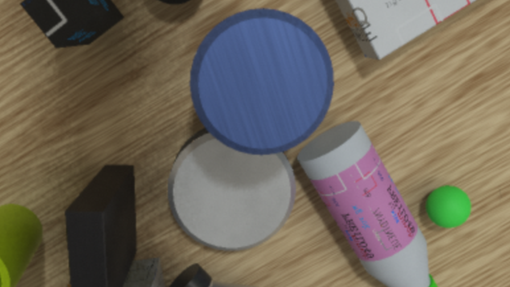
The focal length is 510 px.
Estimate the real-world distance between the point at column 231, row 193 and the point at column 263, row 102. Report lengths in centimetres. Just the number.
11.3
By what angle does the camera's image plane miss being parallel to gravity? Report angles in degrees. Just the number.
77
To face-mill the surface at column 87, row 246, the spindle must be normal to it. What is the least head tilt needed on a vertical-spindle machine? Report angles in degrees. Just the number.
0
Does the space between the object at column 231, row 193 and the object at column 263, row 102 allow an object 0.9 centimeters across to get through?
no
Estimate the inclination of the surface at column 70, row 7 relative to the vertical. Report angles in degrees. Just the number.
90
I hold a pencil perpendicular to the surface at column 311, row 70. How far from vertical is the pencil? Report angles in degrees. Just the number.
0
